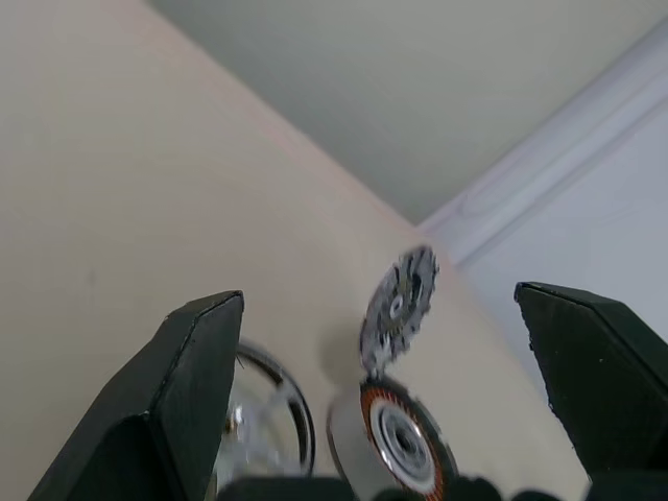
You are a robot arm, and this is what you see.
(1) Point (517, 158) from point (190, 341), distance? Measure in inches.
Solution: Around 39.3 in.
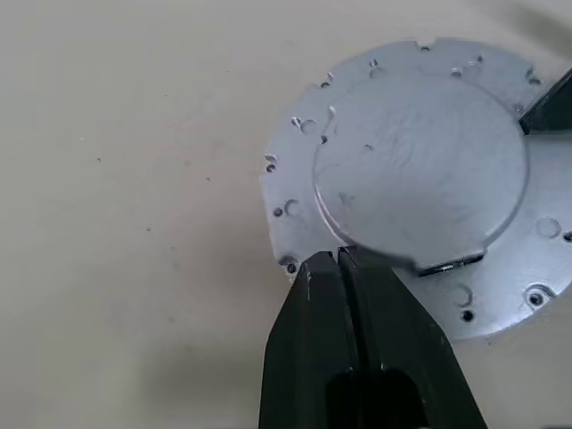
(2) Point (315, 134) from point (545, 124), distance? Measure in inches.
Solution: Around 2.6 in.
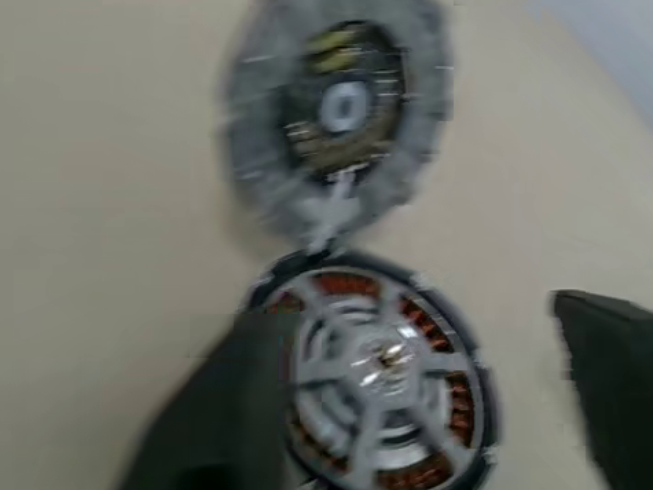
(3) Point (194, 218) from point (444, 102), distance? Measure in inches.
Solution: Around 3.7 in.
